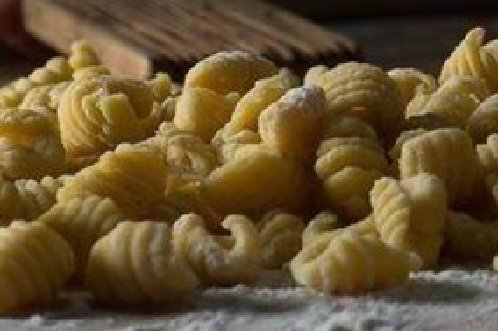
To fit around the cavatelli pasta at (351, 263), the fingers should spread 0.014 m.
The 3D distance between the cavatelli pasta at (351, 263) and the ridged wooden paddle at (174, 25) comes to 0.212 m.
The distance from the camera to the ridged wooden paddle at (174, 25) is 0.836 m.
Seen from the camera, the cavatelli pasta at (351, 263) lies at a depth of 0.634 m.
